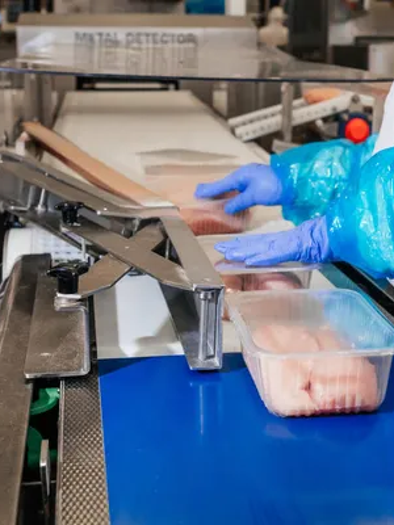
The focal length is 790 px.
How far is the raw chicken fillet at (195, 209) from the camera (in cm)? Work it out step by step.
Endpoints: (154, 181), (235, 233)
True size ~ 18.9 cm
Size in the image = sqrt((235 - 154)**2 + (233 - 181)**2) = 96 px
Distance from the camera = focal length * true size / size in the image = 790 * 18.9 / 96 = 155.5 cm
